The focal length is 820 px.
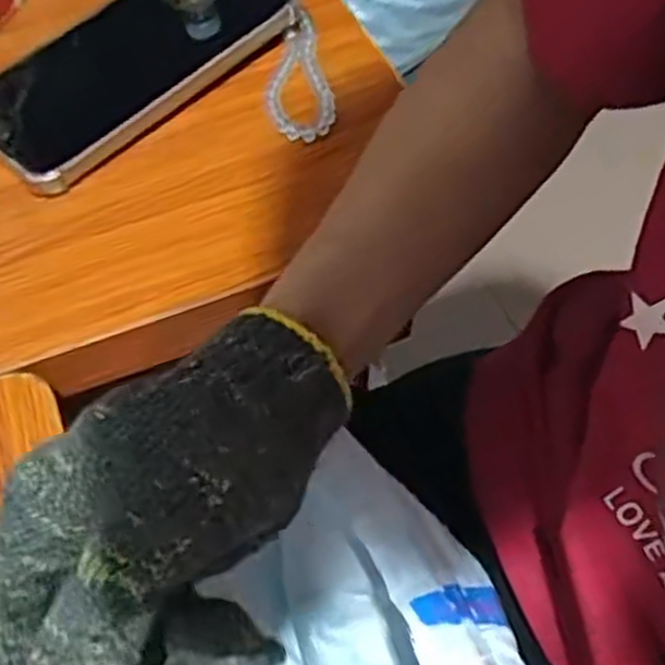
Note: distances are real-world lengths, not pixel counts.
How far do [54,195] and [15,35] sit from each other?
0.455 feet

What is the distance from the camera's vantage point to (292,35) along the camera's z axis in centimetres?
42.9

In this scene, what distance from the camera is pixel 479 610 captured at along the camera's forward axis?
12.00 inches

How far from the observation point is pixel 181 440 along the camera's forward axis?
0.22m

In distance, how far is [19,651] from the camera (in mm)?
219

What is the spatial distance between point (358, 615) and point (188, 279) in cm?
17.4

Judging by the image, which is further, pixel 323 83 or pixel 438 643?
pixel 323 83

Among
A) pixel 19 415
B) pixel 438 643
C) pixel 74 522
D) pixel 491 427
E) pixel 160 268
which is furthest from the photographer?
pixel 491 427

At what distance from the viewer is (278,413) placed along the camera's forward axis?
0.767 feet

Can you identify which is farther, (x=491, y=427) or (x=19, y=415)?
(x=491, y=427)

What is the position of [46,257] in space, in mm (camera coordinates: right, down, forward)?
(-127, -33, 358)

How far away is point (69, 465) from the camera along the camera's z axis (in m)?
0.22

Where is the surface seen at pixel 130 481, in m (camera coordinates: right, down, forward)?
(-0.055, 0.040, 0.217)

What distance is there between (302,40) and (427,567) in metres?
0.27

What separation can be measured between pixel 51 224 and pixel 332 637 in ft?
0.77

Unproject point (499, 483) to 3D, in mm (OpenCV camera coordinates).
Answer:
(76, 70, 383)

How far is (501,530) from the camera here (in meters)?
0.38

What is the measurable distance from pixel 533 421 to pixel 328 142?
0.16 metres

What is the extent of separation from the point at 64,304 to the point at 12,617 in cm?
15.4

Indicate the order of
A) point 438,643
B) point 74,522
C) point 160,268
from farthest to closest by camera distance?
point 160,268 > point 438,643 > point 74,522

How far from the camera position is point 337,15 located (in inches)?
17.76

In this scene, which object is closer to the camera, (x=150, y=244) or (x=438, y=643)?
(x=438, y=643)

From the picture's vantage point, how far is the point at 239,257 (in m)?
0.36
